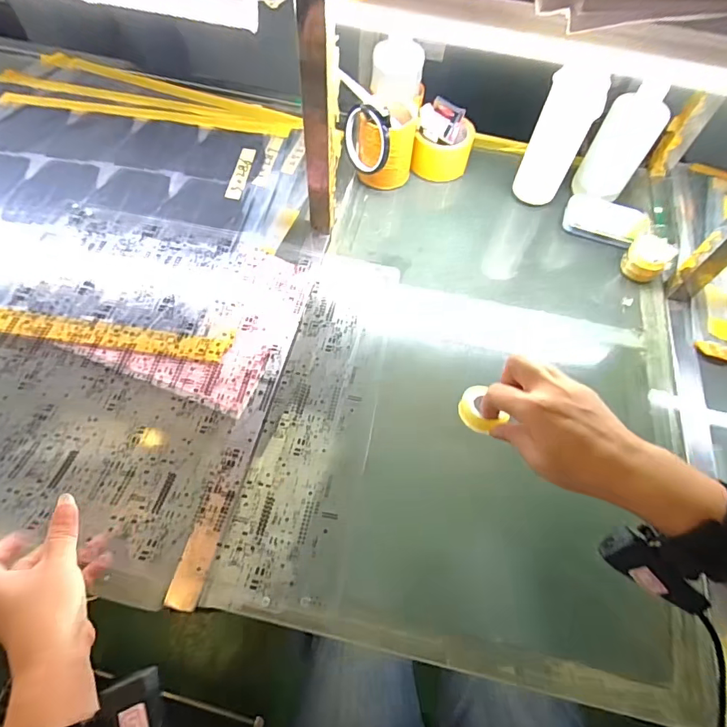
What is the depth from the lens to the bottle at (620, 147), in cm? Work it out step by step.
Edge pixels: (660, 82), (587, 196)
Physical span across the line of sight ~ 19.1 cm
Apparent span = sqrt((660 - 587)**2 + (196 - 82)**2) = 135 px
Focal length ~ 450 px
Distance from the camera = focal length * physical span / apparent span = 450 * 19.1 / 135 = 63.7 cm
